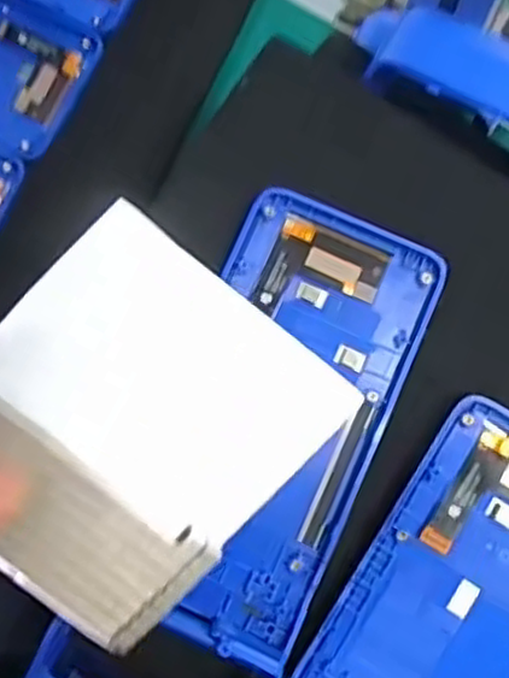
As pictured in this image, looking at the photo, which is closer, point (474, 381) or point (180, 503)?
point (180, 503)

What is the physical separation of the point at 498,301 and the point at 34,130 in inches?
10.08

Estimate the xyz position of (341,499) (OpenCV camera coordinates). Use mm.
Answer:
(33, 60, 308)

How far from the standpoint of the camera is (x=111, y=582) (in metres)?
0.256

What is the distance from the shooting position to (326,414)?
0.241 metres

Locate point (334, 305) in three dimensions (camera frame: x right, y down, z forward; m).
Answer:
(0.032, -0.014, 0.313)

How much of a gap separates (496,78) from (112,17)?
8.79 inches

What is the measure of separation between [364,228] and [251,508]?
0.416ft

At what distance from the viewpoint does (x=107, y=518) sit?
0.821ft

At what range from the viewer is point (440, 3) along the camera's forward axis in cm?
36.1

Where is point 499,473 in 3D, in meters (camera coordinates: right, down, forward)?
(0.093, 0.051, 0.306)

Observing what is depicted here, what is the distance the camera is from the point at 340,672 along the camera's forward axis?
1.004 feet

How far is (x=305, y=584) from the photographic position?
11.96 inches

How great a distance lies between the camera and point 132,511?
0.250 m

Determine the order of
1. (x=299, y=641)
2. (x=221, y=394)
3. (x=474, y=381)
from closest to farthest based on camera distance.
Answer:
(x=221, y=394) < (x=299, y=641) < (x=474, y=381)

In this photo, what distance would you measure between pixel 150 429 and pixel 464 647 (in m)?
0.154

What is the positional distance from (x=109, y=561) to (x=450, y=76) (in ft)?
0.730

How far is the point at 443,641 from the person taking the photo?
1.005 feet

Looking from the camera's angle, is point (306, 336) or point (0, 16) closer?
point (306, 336)

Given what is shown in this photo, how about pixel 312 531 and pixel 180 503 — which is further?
pixel 312 531

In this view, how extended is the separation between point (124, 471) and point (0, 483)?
36 mm

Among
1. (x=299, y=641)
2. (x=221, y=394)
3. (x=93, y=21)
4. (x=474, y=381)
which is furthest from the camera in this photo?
(x=93, y=21)

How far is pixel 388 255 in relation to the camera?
315 mm
